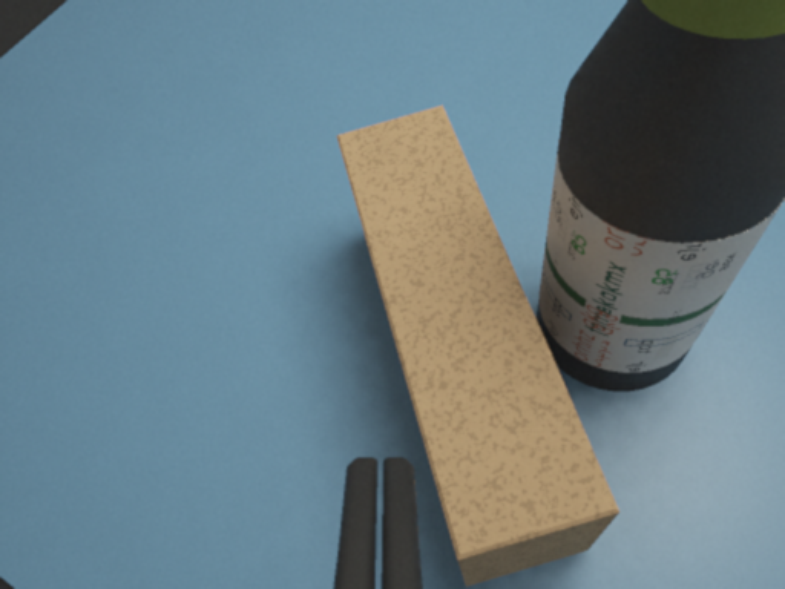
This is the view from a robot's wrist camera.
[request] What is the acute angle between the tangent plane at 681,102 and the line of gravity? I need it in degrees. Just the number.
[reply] 22
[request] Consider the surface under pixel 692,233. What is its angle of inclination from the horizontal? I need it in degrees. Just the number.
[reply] 90
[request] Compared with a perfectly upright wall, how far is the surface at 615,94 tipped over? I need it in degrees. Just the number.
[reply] 23
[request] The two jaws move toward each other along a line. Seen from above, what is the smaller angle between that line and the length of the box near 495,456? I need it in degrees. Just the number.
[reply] 76
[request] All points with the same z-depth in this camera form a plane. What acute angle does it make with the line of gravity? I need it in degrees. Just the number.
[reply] 58
